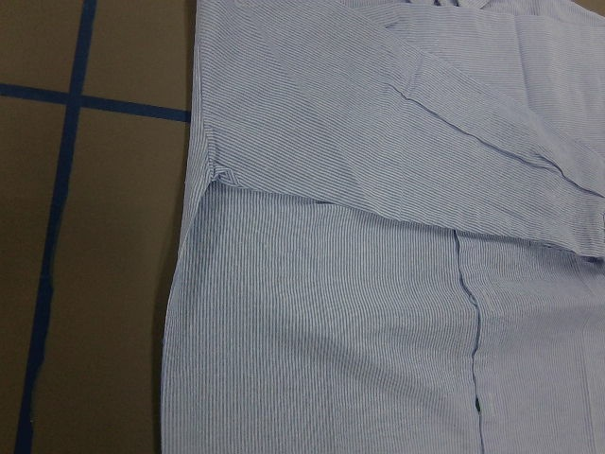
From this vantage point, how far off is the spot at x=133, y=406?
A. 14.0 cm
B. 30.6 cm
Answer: B
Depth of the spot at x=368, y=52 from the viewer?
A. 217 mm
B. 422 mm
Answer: B
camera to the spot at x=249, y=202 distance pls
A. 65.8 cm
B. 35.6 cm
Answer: B
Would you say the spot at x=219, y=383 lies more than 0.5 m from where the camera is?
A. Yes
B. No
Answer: B
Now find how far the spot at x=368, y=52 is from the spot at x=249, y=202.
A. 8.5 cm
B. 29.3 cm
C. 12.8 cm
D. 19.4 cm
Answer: D
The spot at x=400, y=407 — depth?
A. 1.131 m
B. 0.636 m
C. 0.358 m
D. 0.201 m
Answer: C
